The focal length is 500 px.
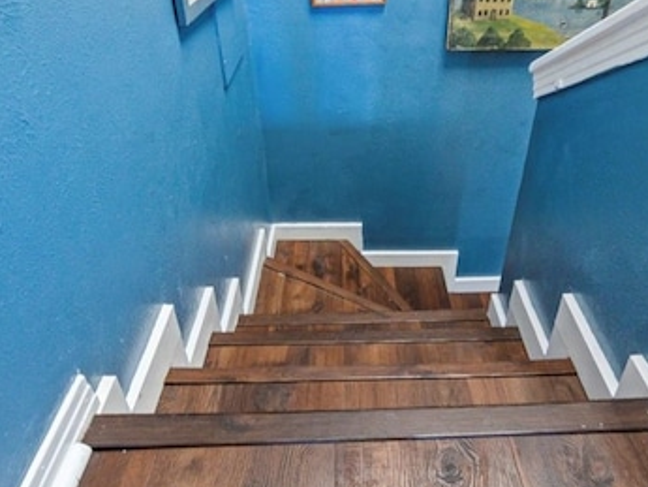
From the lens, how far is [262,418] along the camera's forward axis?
3.10 ft

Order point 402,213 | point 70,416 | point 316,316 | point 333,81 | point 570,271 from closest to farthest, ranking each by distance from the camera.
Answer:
point 70,416 < point 570,271 < point 316,316 < point 333,81 < point 402,213

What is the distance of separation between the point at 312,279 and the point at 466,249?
1091mm

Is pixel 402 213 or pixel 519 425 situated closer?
pixel 519 425

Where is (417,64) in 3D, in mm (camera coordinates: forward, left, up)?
(2414, -484, 910)

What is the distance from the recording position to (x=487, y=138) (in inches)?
104

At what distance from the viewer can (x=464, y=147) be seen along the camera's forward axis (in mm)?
2685

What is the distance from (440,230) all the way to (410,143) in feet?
2.11

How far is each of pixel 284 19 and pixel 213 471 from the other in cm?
203

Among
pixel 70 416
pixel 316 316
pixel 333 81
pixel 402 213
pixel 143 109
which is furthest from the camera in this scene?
pixel 402 213

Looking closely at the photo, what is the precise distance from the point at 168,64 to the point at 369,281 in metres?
1.81

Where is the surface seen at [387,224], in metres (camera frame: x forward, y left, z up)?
(3.05, -0.41, 0.13)

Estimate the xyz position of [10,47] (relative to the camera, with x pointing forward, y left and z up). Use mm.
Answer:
(666, 401, 257)

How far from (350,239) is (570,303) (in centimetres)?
181

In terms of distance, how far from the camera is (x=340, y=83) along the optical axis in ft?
8.24

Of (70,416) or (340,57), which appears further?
(340,57)

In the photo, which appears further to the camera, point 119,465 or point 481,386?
point 481,386

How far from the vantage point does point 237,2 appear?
210 cm

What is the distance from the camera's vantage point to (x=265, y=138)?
2.74m

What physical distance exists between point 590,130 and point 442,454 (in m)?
0.91

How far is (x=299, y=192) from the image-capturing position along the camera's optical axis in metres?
2.94

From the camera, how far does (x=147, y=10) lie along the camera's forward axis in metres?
1.12

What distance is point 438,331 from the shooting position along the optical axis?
1768 millimetres
